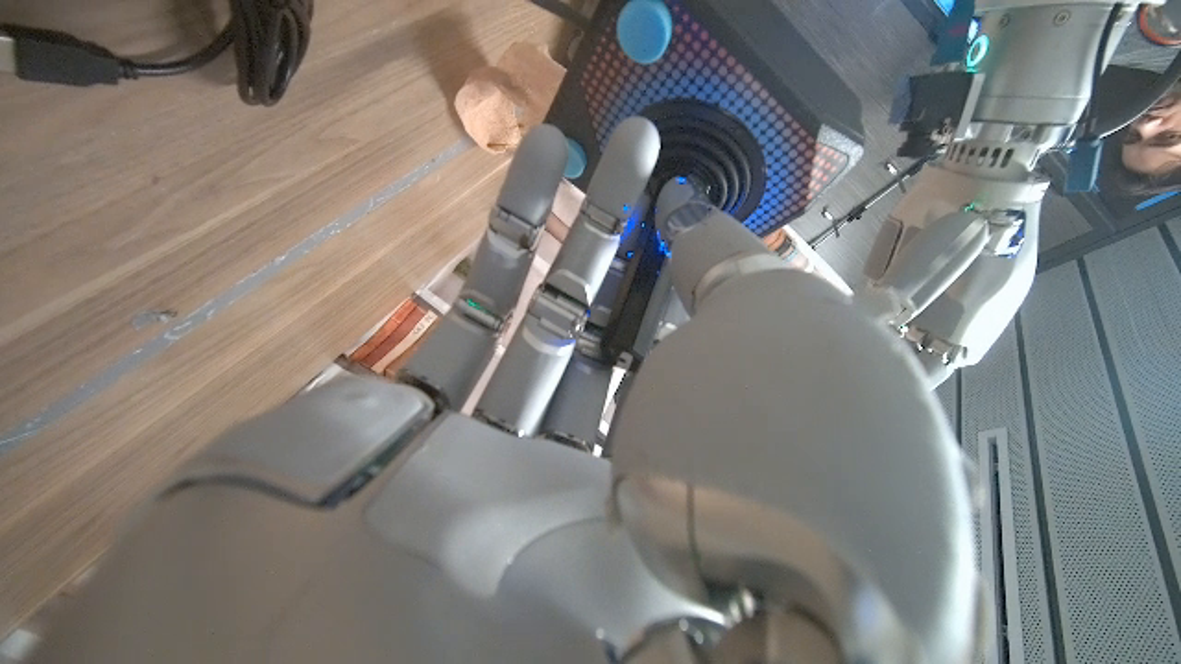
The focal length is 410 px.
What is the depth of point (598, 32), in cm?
12.0
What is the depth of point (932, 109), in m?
0.22
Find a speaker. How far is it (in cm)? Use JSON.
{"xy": [748, 102], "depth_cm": 12.1}
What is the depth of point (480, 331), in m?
0.11
